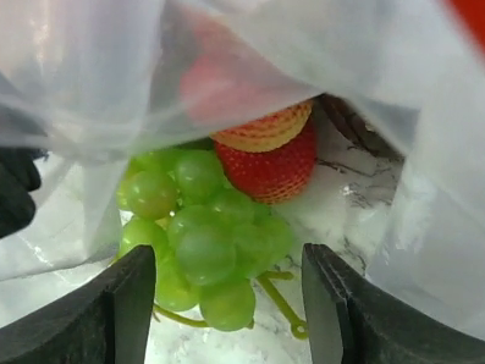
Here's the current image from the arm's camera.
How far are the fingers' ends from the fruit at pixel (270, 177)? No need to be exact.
0.03 metres
